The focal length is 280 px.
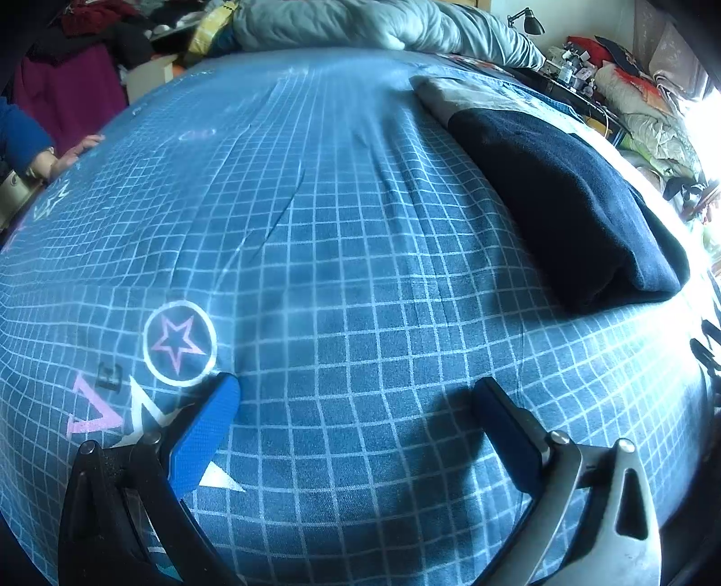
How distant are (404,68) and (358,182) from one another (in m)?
0.598

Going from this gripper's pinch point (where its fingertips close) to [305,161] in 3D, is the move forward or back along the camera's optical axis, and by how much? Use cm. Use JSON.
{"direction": "forward", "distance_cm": 7.3}

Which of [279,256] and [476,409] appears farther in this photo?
[279,256]

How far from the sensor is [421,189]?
18.4 cm

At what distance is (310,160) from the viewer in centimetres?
20.4

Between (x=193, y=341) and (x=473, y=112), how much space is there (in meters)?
0.313

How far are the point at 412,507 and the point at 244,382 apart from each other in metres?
0.088

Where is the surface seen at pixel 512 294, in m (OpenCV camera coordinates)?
(0.084, -0.005, 0.138)

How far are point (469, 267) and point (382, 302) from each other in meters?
0.054

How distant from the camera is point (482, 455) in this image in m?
0.096

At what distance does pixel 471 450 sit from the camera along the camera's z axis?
0.098 m

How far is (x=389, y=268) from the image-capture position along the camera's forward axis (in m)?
0.148

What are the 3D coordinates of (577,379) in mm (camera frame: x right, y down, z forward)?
(113, 40, 108)

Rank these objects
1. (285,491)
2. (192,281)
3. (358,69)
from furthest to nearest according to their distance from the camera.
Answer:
(358,69)
(192,281)
(285,491)

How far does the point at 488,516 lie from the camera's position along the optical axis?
0.082m

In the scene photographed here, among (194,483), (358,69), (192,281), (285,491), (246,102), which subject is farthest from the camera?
(358,69)

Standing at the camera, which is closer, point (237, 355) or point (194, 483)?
point (194, 483)

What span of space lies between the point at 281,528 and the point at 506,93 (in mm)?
876

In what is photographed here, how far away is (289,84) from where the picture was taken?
0.375 meters

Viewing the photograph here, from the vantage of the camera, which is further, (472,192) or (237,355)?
(472,192)

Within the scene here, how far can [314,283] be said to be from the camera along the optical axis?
14.3cm

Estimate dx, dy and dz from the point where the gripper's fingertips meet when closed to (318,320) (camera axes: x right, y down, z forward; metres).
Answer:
(-0.019, -0.026, 0.001)

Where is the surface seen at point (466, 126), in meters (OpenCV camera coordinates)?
(0.105, -0.174, 0.222)

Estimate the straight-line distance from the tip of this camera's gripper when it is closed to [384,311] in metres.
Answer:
0.033

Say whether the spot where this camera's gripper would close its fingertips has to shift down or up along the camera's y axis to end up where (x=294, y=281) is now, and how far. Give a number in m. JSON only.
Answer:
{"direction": "up", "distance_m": 0.046}

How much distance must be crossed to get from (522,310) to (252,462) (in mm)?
148

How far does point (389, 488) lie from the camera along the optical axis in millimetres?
91
